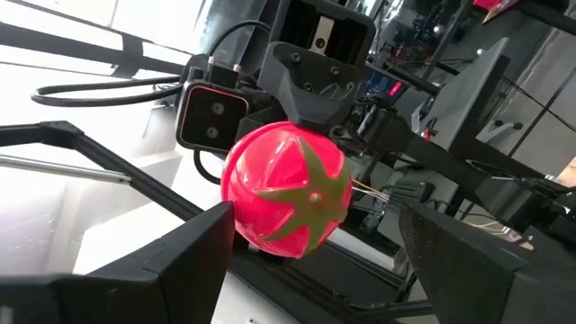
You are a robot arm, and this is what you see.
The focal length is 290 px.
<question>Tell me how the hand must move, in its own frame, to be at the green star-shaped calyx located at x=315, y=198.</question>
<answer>left 3 mm, then up 8 mm, then back 4 mm</answer>
